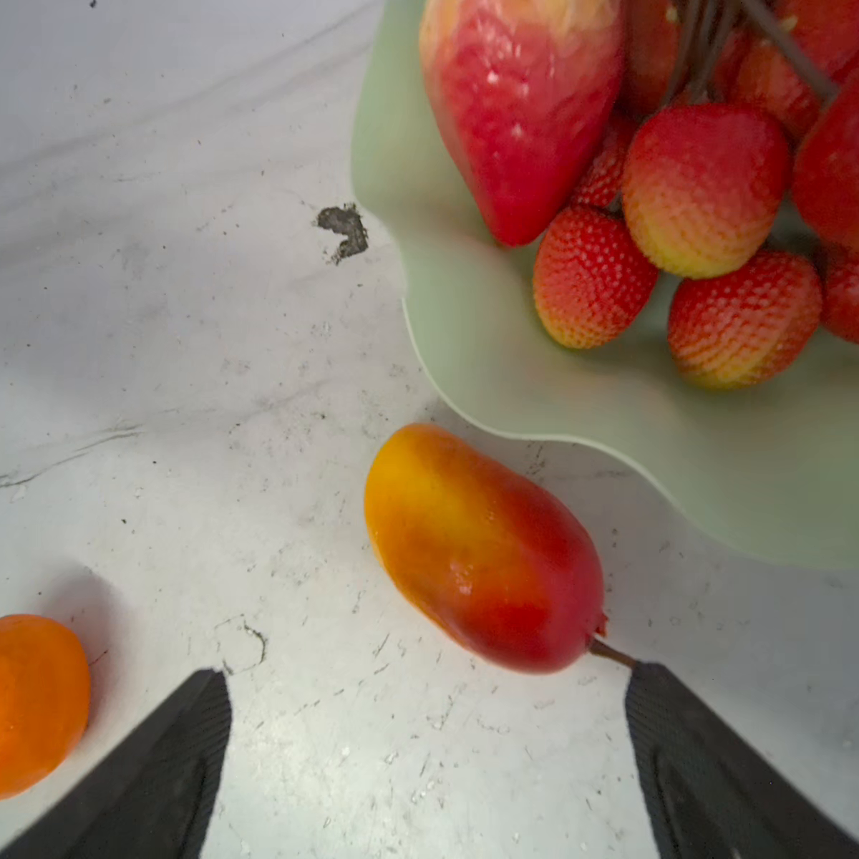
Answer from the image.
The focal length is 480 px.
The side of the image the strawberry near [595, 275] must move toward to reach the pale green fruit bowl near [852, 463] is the right.
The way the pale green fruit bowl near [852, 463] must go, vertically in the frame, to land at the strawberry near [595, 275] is up.
